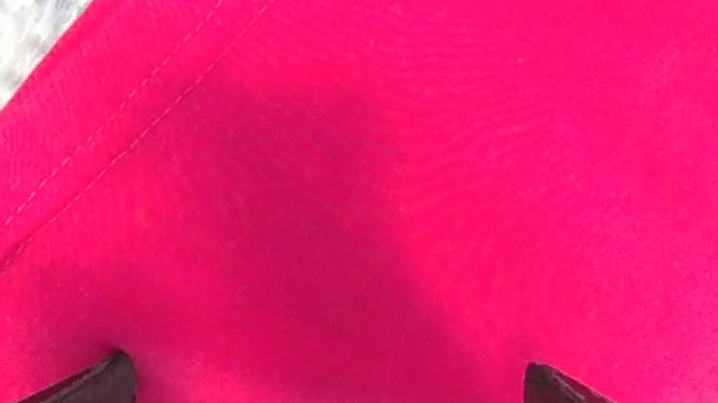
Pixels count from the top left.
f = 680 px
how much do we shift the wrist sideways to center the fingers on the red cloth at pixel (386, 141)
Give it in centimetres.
right by 1.3 cm
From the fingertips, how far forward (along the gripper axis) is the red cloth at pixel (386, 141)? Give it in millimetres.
34 mm
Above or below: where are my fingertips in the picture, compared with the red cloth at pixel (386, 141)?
below
